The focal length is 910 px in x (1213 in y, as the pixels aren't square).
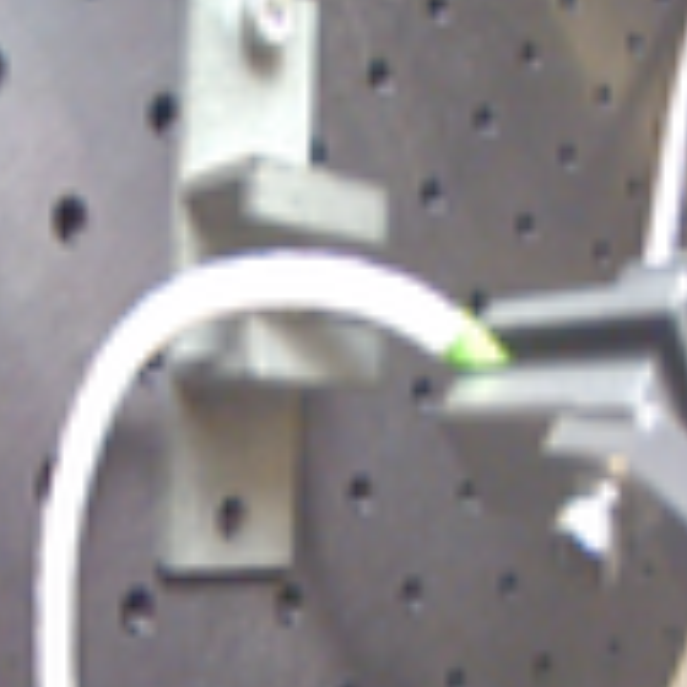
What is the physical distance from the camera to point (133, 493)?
0.160 metres

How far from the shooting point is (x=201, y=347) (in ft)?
0.504

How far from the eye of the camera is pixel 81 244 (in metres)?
0.154

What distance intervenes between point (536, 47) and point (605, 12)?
0.038 m

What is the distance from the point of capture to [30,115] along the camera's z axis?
0.148 metres

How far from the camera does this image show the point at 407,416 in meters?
0.203

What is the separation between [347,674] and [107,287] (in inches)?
3.26

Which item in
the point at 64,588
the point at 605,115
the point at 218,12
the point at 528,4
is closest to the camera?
the point at 64,588

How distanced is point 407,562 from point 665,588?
11.9cm

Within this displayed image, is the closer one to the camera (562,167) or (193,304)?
(193,304)

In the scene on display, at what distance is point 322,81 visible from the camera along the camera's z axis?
0.189m

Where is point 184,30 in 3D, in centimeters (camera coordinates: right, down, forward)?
(-3.0, -4.5, 16.7)

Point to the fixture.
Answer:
[270,253]

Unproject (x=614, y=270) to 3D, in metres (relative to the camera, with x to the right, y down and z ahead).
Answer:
(0.079, -0.016, 0.257)

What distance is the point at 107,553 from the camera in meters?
0.156

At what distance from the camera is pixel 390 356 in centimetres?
20.0

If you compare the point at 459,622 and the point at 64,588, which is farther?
the point at 459,622

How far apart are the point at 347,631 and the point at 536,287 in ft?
0.285
